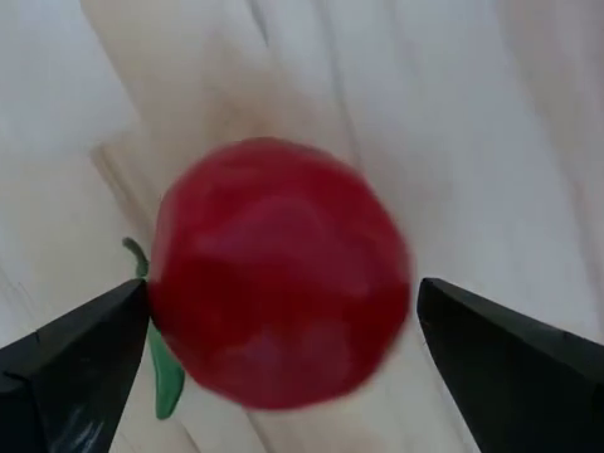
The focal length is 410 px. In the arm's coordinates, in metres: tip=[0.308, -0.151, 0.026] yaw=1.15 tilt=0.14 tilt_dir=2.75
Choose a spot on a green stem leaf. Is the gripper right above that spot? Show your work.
Green stem leaf: at (159, 376)
Spot straight below the gripper: (285, 298)
Offset right in the picture ≈ -0.041 m
Offset up in the picture ≈ -0.043 m
Picture right, in the arm's axes = (cos(yaw), sin(yaw)) = (cos(1.15), sin(1.15)) = (0.408, 0.913)
Picture up, in the arm's axes = (-sin(yaw), cos(yaw)) = (-0.913, 0.408)
Move = offset right * picture right + offset up * picture up = -0.041 * (0.408, 0.913) + (-0.043) * (-0.913, 0.408) = (0.023, -0.055) m
Target = tip + move = (0.308, -0.151) + (0.023, -0.055) = (0.331, -0.206) m
Distance to move = sqrt(0.023^2 + (-0.055)^2) = 0.060 m
Lined up (within 0.02 m)? 0.060 >= 0.02, so no
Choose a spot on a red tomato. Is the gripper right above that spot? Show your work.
Red tomato: at (272, 272)
Spot straight below the gripper: (285, 298)
Offset right in the picture ≈ -0.005 m
Offset up in the picture ≈ 0.014 m
Picture right, in the arm's axes = (cos(yaw), sin(yaw)) = (cos(1.15), sin(1.15)) = (0.408, 0.913)
Picture up, in the arm's axes = (-sin(yaw), cos(yaw)) = (-0.913, 0.408)
Move = offset right * picture right + offset up * picture up = -0.005 * (0.408, 0.913) + 0.014 * (-0.913, 0.408) = (-0.015, 0.001) m
Target = tip + move = (0.308, -0.151) + (-0.015, 0.001) = (0.293, -0.150) m
Distance to move = sqrt((-0.015)^2 + 0.001^2) = 0.015 m
Lined up (within 0.02 m)? 0.015 < 0.02, so yes
